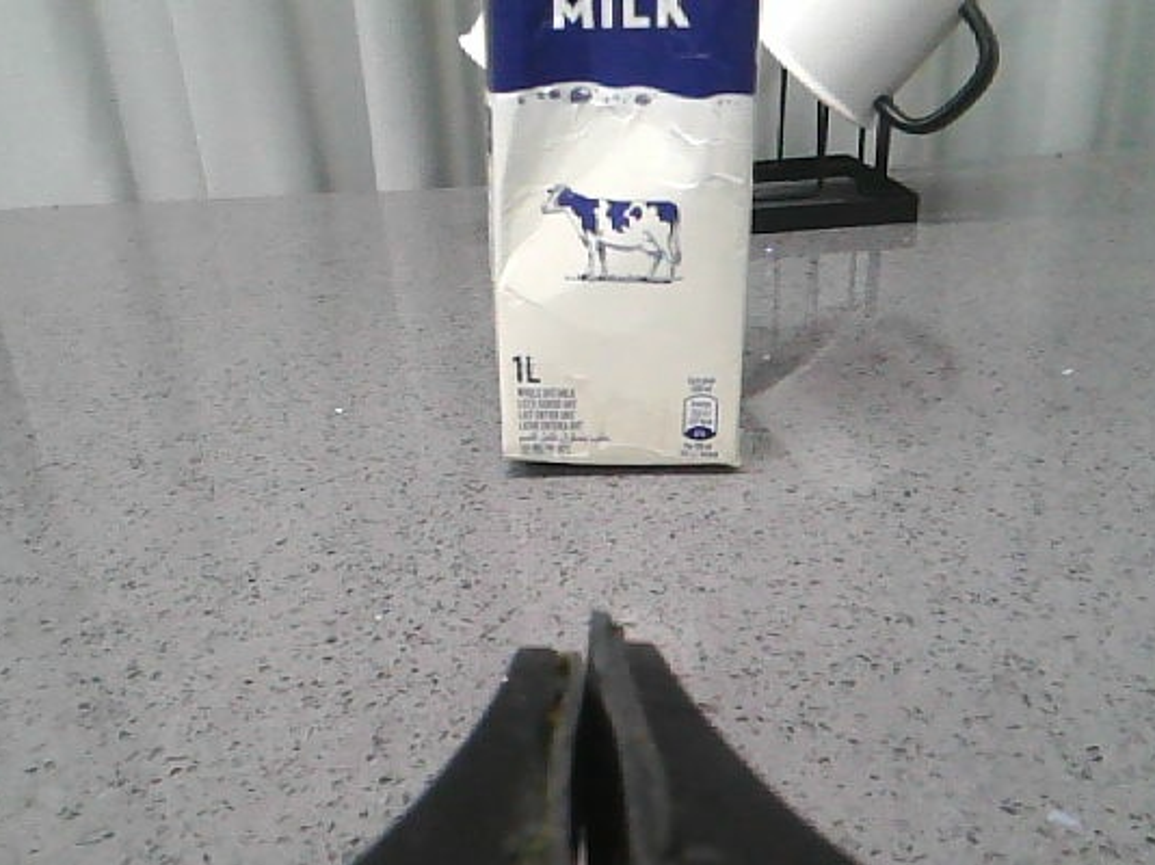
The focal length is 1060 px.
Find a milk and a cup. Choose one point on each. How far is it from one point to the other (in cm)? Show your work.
Milk: at (624, 98), depth ≈ 28.4 cm
Cup: at (853, 52), depth ≈ 52.4 cm
Gap across the image ≈ 16.2 cm
Depth gap = 52.4 - 28.4 = 24.0 cm
Straight-line distance = √(gap across the image² + depth gap²) = √(16.2² + 24.0²) = 29.0 cm
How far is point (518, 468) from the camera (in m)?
0.344
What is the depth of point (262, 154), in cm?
74.2
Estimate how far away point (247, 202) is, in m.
0.746
